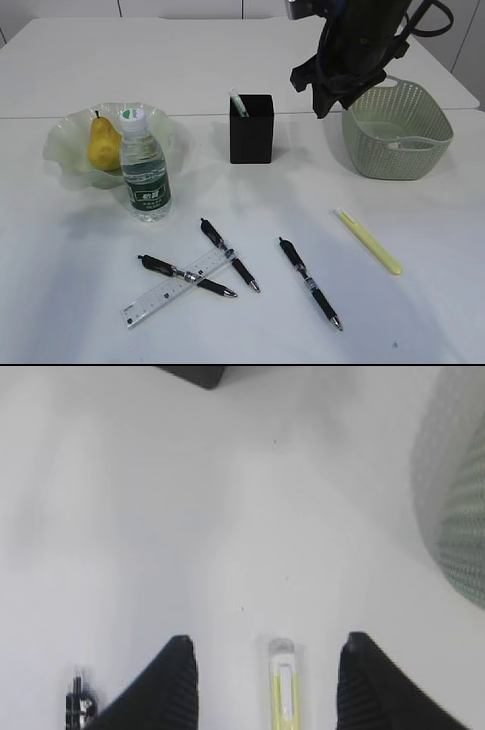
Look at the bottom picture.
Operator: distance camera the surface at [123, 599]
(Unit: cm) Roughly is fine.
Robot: About 29 centimeters.
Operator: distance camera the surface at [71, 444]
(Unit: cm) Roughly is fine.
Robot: About 29 centimeters.
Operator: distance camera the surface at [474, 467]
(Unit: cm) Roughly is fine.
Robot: About 26 centimeters.
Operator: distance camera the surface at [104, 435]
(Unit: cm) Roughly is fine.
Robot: About 29 centimeters.
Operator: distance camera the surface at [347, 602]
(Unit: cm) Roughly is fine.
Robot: About 30 centimeters.
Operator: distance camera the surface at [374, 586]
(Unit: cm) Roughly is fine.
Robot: About 30 centimeters.
